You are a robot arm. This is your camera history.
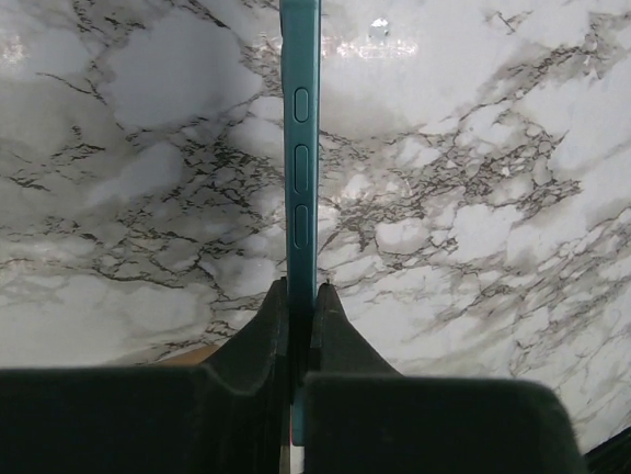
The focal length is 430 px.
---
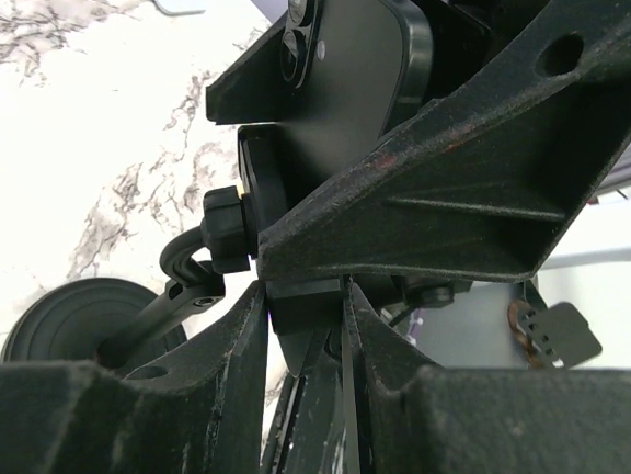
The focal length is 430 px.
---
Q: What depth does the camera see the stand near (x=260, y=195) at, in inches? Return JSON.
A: {"estimate_in": 5.2}
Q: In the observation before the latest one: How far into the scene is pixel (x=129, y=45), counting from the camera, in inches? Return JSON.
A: {"estimate_in": 6.1}
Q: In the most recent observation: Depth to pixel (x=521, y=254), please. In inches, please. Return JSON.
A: {"estimate_in": 4.9}
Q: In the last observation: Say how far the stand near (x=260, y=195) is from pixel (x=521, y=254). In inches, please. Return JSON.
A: {"estimate_in": 3.1}
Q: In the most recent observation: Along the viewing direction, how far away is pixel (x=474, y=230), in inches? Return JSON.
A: {"estimate_in": 4.8}
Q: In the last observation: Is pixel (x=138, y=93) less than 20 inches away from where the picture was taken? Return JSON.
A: {"estimate": true}
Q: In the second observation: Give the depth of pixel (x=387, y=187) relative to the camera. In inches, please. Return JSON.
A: {"estimate_in": 3.9}
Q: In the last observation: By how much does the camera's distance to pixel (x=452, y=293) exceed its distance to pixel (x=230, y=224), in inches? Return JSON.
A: {"estimate_in": 10.7}
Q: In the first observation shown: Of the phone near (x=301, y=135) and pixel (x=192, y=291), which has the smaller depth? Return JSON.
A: {"estimate": "phone near (x=301, y=135)"}
